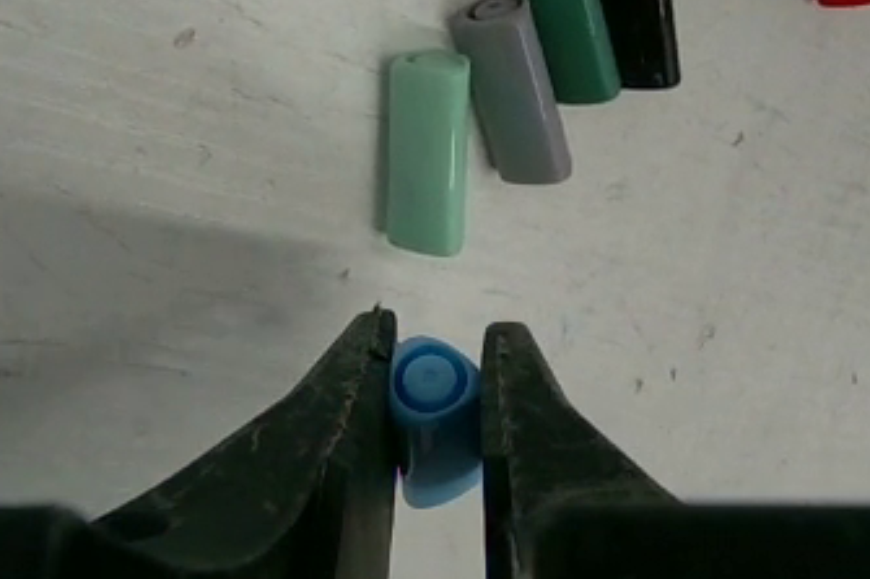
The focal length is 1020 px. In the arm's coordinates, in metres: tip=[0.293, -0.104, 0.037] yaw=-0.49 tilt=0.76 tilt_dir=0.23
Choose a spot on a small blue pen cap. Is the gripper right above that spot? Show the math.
Small blue pen cap: pixel (435, 380)
Where the gripper would land: (364, 281)
Error right in the picture ≈ -0.012 m (measured in the arm's xy plane; from this camera angle, the point appears right of the landing spot)
Error up in the picture ≈ 0.005 m (measured in the arm's xy plane; from this camera angle, the point appears below the landing spot)
Picture right, in the arm's axes = (cos(yaw), sin(yaw)) = (cos(-0.49), sin(-0.49)) = (0.882, -0.471)
Picture up, in the arm's axes = (-sin(yaw), cos(yaw)) = (0.471, 0.882)
Move = error right × picture right + error up × picture up = -0.012 × (0.882, -0.471) + 0.005 × (0.471, 0.882) = (-0.008, 0.010) m
Target = tip + move = (0.293, -0.104) + (-0.008, 0.010) = (0.285, -0.094) m
Distance to move = √((-0.008)² + 0.010²) = 0.013 m
Lined up (within 0.02 m)? 0.013 < 0.02, so yes
